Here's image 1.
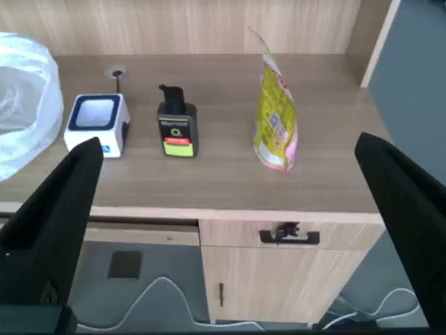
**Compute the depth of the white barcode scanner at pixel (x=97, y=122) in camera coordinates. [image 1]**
0.568 m

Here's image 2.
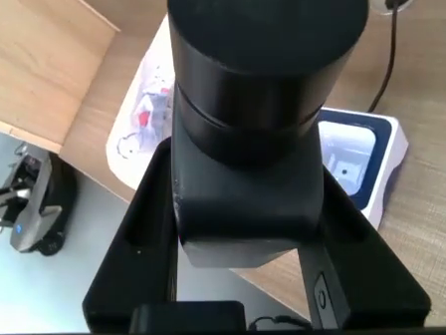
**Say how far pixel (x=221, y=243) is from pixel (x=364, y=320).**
0.036 m

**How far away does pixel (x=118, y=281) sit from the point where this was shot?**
0.073 m

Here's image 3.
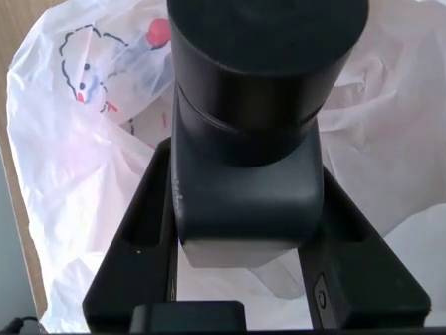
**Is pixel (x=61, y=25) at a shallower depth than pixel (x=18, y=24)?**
Yes

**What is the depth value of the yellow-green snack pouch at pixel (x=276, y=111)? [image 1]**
0.509 m

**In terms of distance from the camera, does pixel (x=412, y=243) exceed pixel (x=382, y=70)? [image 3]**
No

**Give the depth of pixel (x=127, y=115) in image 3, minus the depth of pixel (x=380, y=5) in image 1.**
-0.439 m

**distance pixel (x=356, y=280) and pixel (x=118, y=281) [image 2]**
0.054 m

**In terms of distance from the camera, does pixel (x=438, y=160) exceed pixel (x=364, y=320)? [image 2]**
Yes

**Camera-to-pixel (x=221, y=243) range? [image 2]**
0.087 m

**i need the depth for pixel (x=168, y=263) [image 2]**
0.079 m

